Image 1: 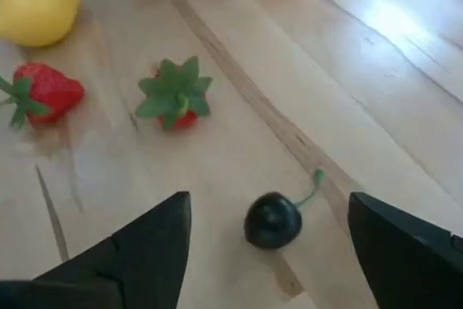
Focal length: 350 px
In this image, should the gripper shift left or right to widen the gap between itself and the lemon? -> right
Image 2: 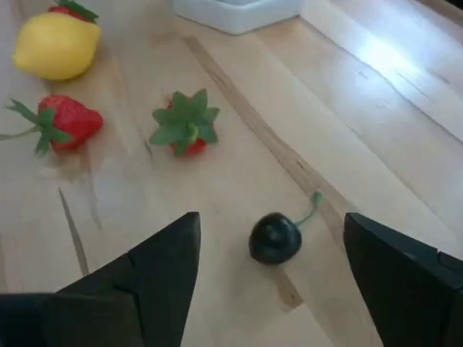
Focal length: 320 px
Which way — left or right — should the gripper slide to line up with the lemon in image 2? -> left
